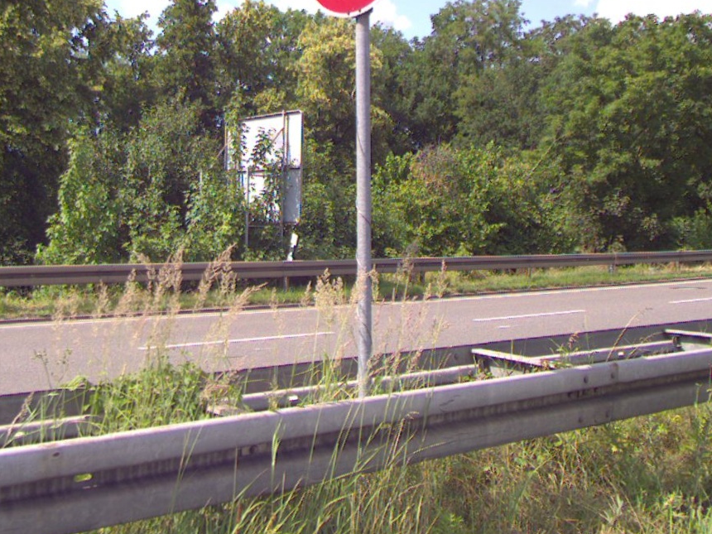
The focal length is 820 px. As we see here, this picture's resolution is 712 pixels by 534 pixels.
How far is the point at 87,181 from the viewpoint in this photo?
57.1 ft

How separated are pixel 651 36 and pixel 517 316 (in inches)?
885

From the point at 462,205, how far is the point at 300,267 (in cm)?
1070

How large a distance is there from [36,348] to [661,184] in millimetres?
28037

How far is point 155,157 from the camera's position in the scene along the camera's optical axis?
1693 centimetres

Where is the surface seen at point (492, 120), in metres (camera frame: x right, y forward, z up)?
(8.48, 54.02, 9.07)

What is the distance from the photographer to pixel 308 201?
21115 mm

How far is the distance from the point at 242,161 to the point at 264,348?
9.80 meters

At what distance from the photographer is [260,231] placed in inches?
658

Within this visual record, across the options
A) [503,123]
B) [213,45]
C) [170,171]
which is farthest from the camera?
[503,123]

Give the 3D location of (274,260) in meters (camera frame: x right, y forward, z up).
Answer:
(-1.65, 16.26, 0.12)

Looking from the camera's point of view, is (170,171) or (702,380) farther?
(170,171)

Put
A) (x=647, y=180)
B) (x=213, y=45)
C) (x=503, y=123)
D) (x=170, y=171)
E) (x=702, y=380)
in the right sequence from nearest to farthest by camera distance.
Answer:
(x=702, y=380) → (x=170, y=171) → (x=647, y=180) → (x=213, y=45) → (x=503, y=123)

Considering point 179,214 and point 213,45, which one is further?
point 213,45

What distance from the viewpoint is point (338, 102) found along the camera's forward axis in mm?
42296

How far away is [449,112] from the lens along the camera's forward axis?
59066 millimetres

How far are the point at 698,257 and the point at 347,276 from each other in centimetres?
1702

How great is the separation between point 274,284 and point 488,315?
16.1 feet

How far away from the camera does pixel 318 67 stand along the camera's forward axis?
41.8m

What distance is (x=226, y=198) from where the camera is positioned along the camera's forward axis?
16199 mm

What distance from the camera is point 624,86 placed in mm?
29333

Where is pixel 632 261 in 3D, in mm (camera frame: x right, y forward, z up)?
(8391, 27255, 234)

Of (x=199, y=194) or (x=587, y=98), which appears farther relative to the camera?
(x=587, y=98)
